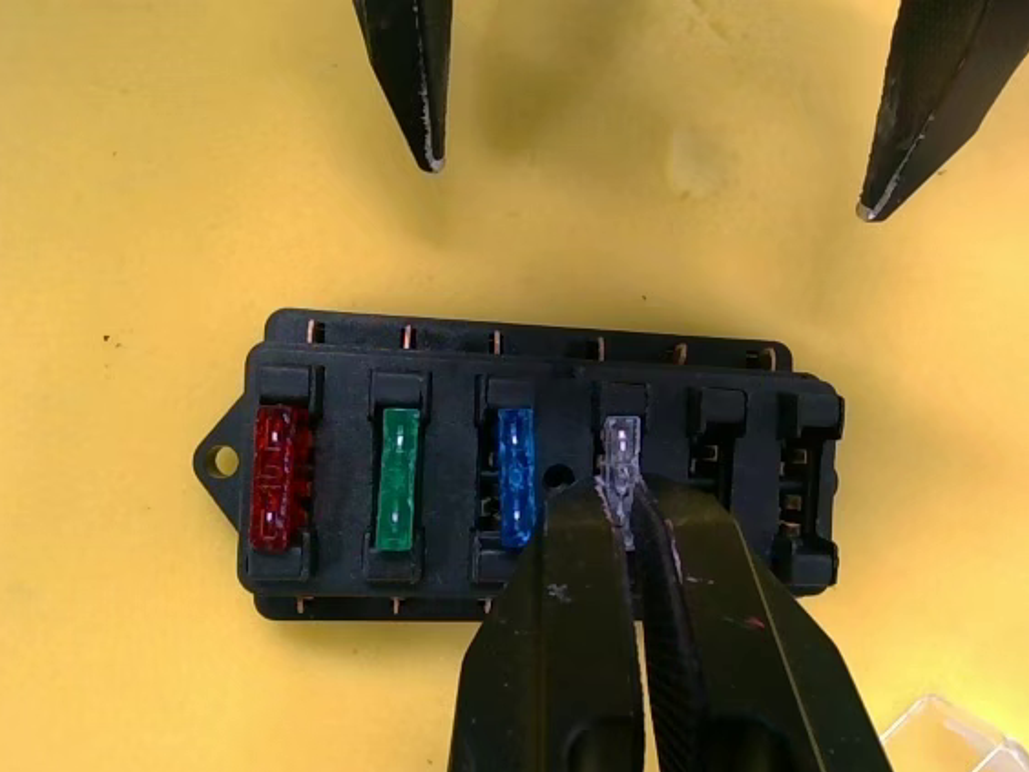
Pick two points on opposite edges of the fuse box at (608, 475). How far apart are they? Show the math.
Physical size ≈ 10.7 cm
Endpoints: (194, 460), (834, 484)
Size in pixels = √((834 - 194)² + (484 - 460)²) = 640 px
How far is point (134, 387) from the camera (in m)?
0.12
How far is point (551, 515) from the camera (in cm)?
8.2
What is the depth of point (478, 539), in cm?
11.1
